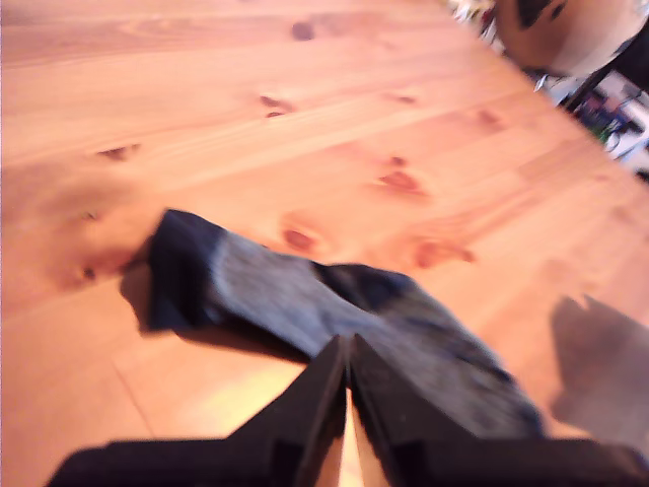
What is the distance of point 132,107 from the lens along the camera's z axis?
0.36 meters

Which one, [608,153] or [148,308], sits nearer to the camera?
[148,308]

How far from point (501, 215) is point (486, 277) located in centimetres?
8.7

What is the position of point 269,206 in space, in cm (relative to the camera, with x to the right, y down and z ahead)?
(-5.0, -3.5, 34.4)

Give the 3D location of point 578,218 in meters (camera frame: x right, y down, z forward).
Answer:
(0.254, -0.036, 0.484)

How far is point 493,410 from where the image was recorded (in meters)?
0.29

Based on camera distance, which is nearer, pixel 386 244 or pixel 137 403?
pixel 137 403

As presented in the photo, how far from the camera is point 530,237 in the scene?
17.11 inches

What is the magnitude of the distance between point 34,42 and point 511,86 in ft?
1.77

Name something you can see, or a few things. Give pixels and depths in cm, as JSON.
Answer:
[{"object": "socks", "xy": [304, 294], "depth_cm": 27.6}]

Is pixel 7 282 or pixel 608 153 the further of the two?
pixel 608 153

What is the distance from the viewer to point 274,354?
0.906ft

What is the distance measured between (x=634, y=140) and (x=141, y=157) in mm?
1503

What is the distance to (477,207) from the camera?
1.420 ft

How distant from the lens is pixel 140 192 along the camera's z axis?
0.31 metres

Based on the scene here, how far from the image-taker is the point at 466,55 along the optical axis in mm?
627

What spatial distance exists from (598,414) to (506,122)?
13.74 inches

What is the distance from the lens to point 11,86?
330 millimetres
